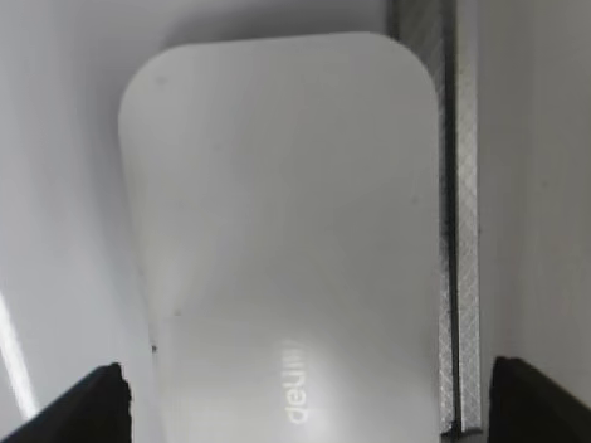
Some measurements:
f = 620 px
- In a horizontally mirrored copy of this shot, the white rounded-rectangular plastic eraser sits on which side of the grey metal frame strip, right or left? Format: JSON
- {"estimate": "right"}
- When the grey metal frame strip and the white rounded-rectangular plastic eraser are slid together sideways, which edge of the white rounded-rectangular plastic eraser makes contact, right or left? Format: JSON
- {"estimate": "right"}
